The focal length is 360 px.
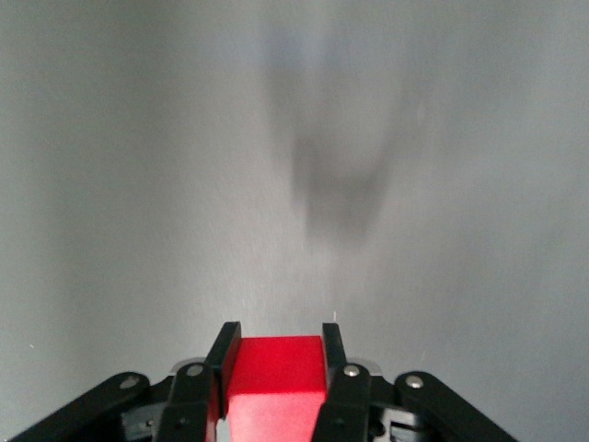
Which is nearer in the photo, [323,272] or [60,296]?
[323,272]

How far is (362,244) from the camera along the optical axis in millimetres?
222

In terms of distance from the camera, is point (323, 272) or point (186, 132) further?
point (323, 272)

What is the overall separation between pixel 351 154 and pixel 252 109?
2.40 inches

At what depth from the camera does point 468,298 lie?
228mm

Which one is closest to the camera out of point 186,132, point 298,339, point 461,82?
point 298,339

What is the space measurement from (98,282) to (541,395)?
1.056 ft

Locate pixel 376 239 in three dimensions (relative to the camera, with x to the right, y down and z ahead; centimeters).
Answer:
(4.9, 1.1, 22.0)

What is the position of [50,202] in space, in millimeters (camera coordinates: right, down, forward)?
(-160, -13, 228)

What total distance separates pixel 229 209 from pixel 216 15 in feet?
0.350

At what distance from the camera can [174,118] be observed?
0.204 metres

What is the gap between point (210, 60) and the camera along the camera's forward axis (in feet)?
0.631

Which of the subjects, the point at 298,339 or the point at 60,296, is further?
the point at 60,296

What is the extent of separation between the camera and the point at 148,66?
7.72 inches

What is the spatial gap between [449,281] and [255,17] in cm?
19.1

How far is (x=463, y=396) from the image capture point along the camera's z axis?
256 millimetres

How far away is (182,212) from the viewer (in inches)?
8.80

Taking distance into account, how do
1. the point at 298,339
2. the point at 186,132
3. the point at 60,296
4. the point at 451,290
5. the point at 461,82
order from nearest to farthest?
1. the point at 298,339
2. the point at 461,82
3. the point at 186,132
4. the point at 451,290
5. the point at 60,296

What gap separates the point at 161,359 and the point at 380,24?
26.4cm

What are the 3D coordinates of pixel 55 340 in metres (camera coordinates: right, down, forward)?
(-0.183, 0.089, 0.267)

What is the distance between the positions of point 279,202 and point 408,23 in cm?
11.7

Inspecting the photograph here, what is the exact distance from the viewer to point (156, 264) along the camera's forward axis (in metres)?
0.238

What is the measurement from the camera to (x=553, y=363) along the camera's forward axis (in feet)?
0.787
